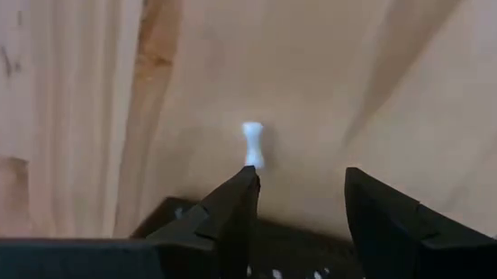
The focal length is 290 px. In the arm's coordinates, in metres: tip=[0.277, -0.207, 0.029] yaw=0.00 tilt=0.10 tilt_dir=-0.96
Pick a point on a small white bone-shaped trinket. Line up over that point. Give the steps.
Small white bone-shaped trinket: at (251, 141)
Spot straight below the gripper: (293, 139)
Error right in the image ≈ -0.020 m
Error up in the image ≈ -0.001 m
Image right, in the arm's axes = (cos(yaw), sin(yaw)) = (cos(0.00), sin(0.00)) = (1.000, 0.000)
Image up, in the arm's axes = (-sin(yaw), cos(yaw)) = (0.000, 1.000)
Move = error right × image right + error up × image up = -0.020 × (1.000, 0.000) + (-0.001) × (0.000, 1.000) = (-0.020, -0.001) m
Target = tip + move = (0.277, -0.207) + (-0.020, -0.001) = (0.257, -0.208) m
Distance to move = √((-0.020)² + (-0.001)²) = 0.02002 m
Lined up before moving (within 0.02 m)? 0.02002 ≥ 0.02, so no
